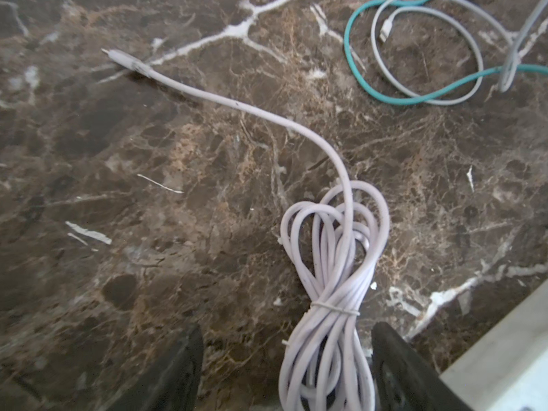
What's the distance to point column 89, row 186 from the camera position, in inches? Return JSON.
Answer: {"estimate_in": 5.3}
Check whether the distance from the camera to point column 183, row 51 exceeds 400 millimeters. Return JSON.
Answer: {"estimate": false}
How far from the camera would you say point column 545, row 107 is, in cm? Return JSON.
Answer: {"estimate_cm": 17.2}
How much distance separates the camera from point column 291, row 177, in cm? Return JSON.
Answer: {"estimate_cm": 14.3}
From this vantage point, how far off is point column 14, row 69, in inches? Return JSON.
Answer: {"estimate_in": 6.0}
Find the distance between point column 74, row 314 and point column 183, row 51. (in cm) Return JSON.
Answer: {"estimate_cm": 16.1}
